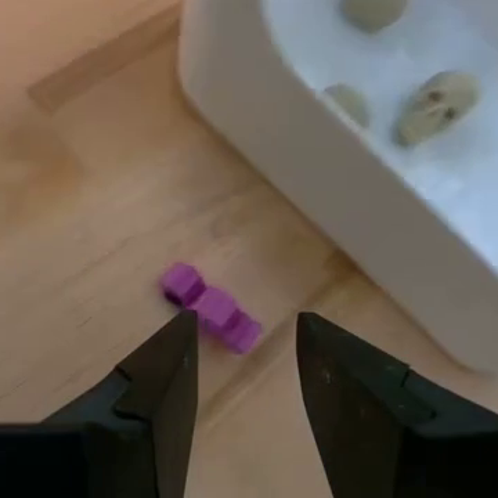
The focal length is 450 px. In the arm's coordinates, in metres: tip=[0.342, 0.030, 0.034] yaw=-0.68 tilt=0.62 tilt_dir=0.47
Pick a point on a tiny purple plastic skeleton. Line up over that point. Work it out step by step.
Tiny purple plastic skeleton: at (224, 320)
Spot straight below the gripper: (220, 334)
Error right in the picture: about 0.001 m
Error up in the picture: about 0.005 m
Picture right, in the arm's axes = (cos(yaw), sin(yaw)) = (cos(-0.68), sin(-0.68)) = (0.778, -0.629)
Picture up, in the arm's axes = (-sin(yaw), cos(yaw)) = (0.629, 0.778)
Move = error right * picture right + error up * picture up = 0.001 * (0.778, -0.629) + 0.005 * (0.629, 0.778) = (0.004, 0.003) m
Target = tip + move = (0.342, 0.030) + (0.004, 0.003) = (0.346, 0.033) m
Length of the move = sqrt(0.004^2 + 0.003^2) = 0.005 m
Lined up to begin with (within 0.02 m)? 0.005 < 0.02, so yes
